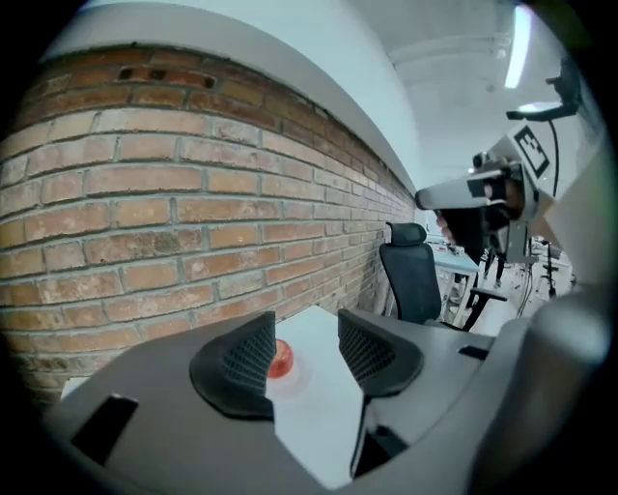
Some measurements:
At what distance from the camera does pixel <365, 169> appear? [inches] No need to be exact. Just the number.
27
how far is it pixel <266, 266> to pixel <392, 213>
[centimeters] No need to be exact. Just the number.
120
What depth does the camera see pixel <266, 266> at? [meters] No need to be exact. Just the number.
0.36
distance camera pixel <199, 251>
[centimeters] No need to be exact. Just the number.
25
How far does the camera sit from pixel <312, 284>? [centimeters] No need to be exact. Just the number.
50
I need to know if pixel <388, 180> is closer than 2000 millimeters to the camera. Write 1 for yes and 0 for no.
1
